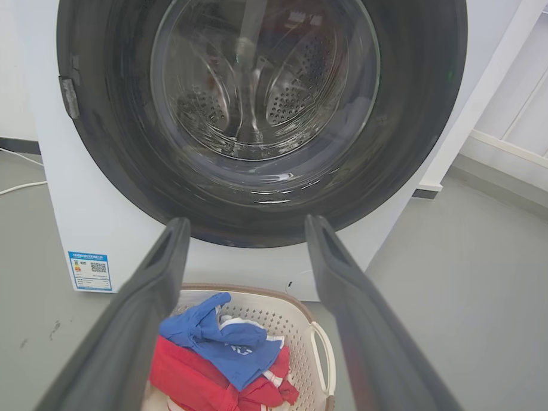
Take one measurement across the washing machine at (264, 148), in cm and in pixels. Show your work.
Real span ≈ 55.5 cm
Edge pixels: (40, 148), (432, 148)
Span in pixels = 432 - 40 = 392 px
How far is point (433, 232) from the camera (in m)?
1.101
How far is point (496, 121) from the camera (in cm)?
152.7
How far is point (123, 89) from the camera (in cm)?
37.1
